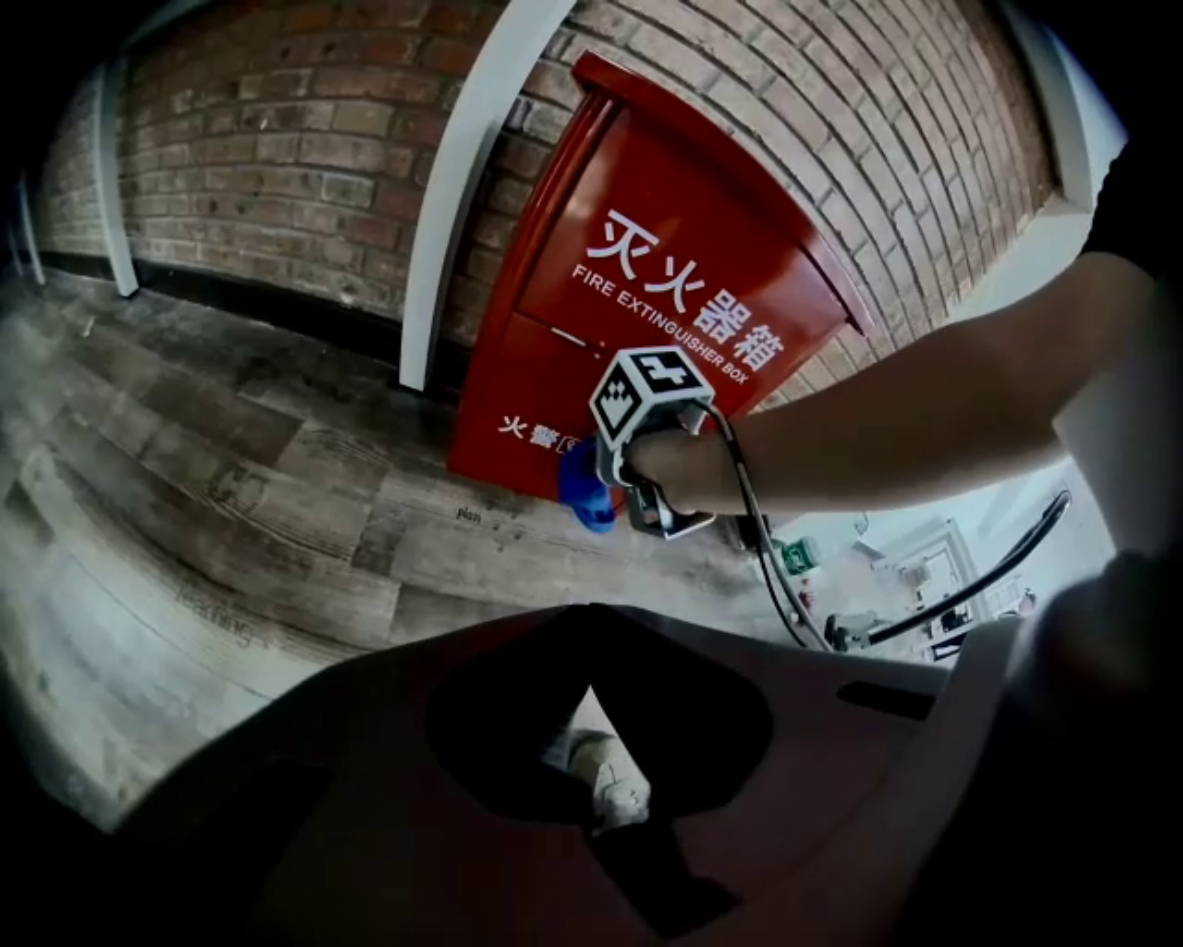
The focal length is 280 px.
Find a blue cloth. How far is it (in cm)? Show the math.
Position in the image: (581, 491)
Edge pixels: (571, 449), (595, 531)
Size in the image = sqrt((595 - 571)^2 + (531 - 449)^2) = 85 px
Actual size ≈ 11.8 cm
Distance = focal length * actual size / size in the image = 280 * 11.8 / 85 = 38.9 cm
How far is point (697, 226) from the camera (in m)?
0.178
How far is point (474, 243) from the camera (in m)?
0.353
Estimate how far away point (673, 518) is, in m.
0.253
